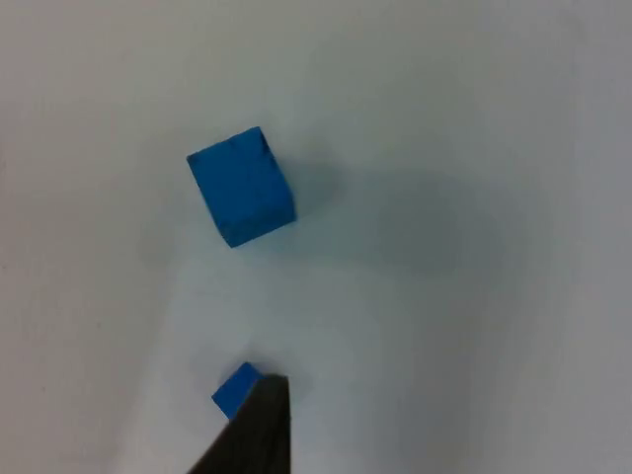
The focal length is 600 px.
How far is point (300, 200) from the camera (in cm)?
39.8
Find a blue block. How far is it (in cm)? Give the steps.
Position in the image: (247, 193)
Endpoints: (223, 141), (264, 233)
Span in pixels = sqrt((264 - 223)^2 + (233 - 141)^2) = 101 px
True span ≈ 6.3 cm
Distance = focal length * true span / span in pixels = 600 * 6.3 / 101 = 37.4 cm
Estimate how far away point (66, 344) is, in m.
0.38
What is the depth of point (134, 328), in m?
0.38
